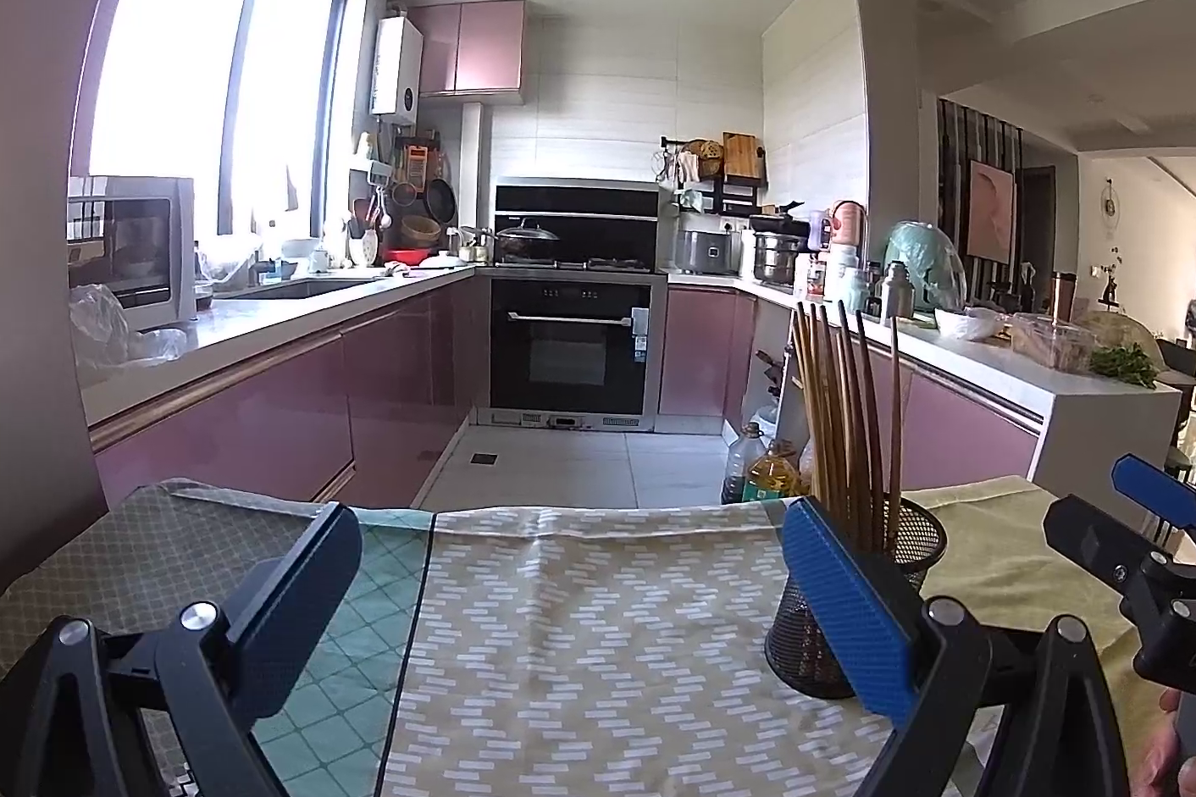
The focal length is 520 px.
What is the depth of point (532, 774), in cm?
18.2
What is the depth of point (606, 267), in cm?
250.5
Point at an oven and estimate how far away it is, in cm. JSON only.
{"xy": [573, 340], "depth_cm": 247.7}
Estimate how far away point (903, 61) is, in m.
1.50
